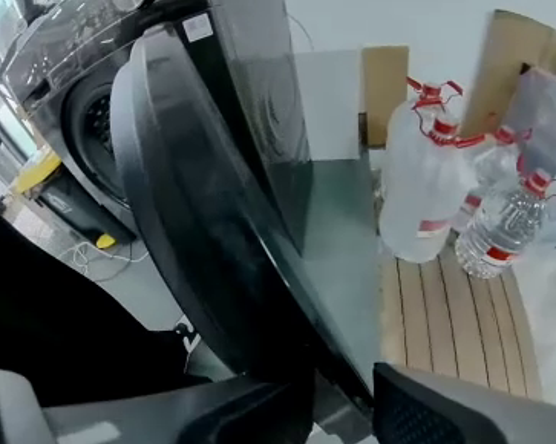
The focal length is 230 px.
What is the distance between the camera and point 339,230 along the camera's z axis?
836mm

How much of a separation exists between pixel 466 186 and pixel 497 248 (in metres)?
0.343

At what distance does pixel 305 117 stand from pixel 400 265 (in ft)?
2.367

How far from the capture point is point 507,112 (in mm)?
744

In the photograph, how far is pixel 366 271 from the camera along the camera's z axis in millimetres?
710

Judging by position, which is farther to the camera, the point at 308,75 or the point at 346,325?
the point at 308,75

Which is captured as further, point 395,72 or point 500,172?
point 395,72

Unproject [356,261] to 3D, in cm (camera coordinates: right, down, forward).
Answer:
(26.1, 13.1, 74.4)

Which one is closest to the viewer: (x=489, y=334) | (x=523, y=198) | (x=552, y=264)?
(x=523, y=198)

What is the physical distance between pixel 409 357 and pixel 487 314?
396 mm

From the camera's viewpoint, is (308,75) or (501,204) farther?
(308,75)

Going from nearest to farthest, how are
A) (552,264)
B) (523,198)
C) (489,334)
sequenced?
(523,198), (489,334), (552,264)

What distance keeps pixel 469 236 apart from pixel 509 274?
0.334 m

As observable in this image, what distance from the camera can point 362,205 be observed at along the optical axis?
0.883m

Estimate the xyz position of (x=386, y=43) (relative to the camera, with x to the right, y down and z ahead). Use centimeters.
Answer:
(39.7, -76.7, 78.9)

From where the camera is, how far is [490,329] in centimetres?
56.2

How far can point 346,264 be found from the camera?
746 mm

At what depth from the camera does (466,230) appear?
72.0 centimetres

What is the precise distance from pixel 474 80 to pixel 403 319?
112.6 cm

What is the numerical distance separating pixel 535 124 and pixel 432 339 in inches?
38.88

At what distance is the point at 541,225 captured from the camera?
43.9 centimetres

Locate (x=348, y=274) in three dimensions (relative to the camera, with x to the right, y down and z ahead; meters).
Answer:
(0.227, 0.173, 0.720)

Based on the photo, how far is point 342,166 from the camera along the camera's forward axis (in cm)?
105.3
